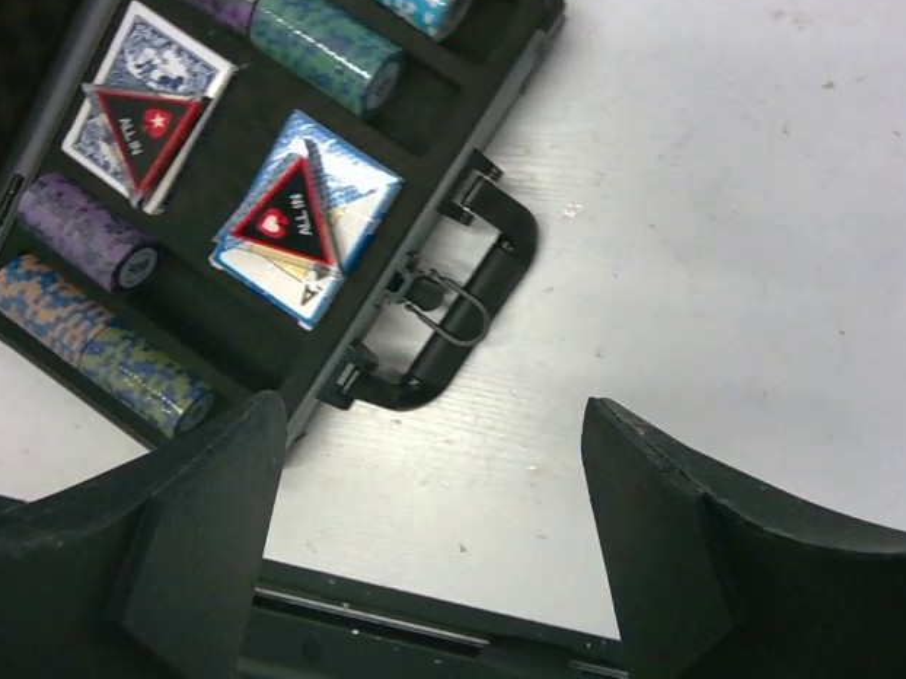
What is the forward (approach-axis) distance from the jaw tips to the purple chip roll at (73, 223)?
17.9 cm ahead.
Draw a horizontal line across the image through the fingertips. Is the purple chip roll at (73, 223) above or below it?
The purple chip roll at (73, 223) appears above the fingertips in the image.
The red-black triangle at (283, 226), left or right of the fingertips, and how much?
Looks like 7.7 cm left.
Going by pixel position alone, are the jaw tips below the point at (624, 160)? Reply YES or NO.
YES.
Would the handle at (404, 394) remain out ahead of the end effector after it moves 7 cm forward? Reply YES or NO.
YES
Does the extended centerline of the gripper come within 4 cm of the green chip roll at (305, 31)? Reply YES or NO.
NO
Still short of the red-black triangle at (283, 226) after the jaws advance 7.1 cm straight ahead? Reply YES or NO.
YES
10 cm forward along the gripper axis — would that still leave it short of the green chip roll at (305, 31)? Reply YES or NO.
YES
